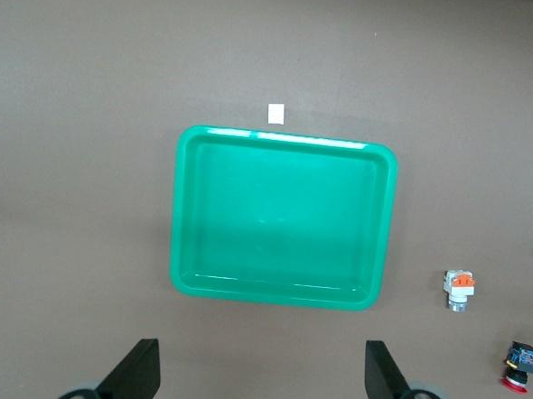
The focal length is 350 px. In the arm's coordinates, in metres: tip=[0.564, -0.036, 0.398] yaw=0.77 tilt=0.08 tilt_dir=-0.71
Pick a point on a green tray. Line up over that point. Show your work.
Green tray: pixel (281, 217)
Where the gripper would land: (277, 211)
Error right in the picture ≈ 0.007 m
Error up in the picture ≈ -0.009 m
Picture right, in the arm's axes = (cos(yaw), sin(yaw)) = (cos(0.77), sin(0.77)) = (0.718, 0.696)
Picture up, in the arm's axes = (-sin(yaw), cos(yaw)) = (-0.696, 0.718)
Move = error right * picture right + error up * picture up = 0.007 * (0.718, 0.696) + (-0.009) * (-0.696, 0.718) = (0.011, -0.002) m
New position = tip + move = (0.564, -0.036) + (0.011, -0.002) = (0.575, -0.038) m
Length of the move = sqrt(0.011^2 + (-0.002)^2) = 0.011 m
Lined up before moving (within 0.02 m)? 0.011 < 0.02, so yes
